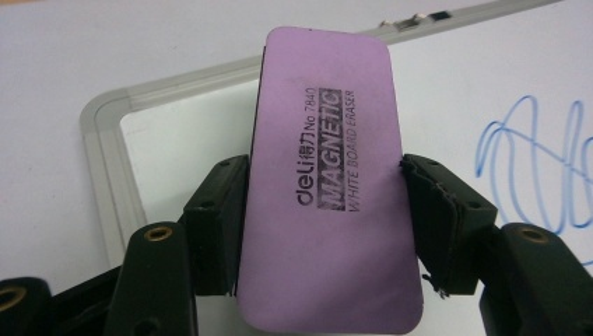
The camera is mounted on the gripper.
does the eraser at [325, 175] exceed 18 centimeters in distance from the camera no
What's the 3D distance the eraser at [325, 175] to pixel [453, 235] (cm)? roughly 3.5 centimeters
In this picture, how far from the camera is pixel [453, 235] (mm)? The camera is 66 millimeters from pixel [453, 235].
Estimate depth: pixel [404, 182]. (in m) It's about 0.085 meters away.
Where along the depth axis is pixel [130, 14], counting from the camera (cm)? It's about 21.1 centimeters away.
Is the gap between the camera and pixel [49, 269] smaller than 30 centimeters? yes
